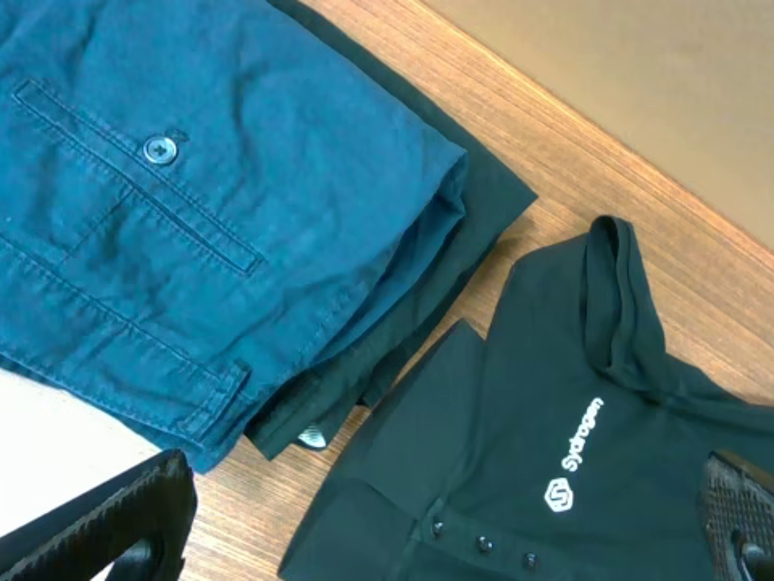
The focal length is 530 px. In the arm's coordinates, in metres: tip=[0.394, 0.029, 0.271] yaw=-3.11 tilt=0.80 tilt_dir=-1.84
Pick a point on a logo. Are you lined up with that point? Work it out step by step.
Logo: at (558, 497)
Where the gripper would land if lowered vertically: (326, 457)
Gap right in the picture ≈ 0.167 m
Gap up in the picture ≈ -0.028 m
Picture right, in the arm's axes = (cos(yaw), sin(yaw)) = (cos(-3.11), sin(-3.11)) = (-1.000, -0.032)
Picture up, in the arm's axes = (-sin(yaw), cos(yaw)) = (0.032, -1.000)
Move = gap right × picture right + gap up × picture up = 0.167 × (-1.000, -0.032) + (-0.028) × (0.032, -1.000) = (-0.168, 0.023) m
New position = tip + move = (0.394, 0.029) + (-0.168, 0.023) = (0.226, 0.052) m
Length of the move = √((-0.168)² + 0.023²) = 0.170 m
Lined up (within 0.02 m)? 0.170 ≥ 0.02, so no
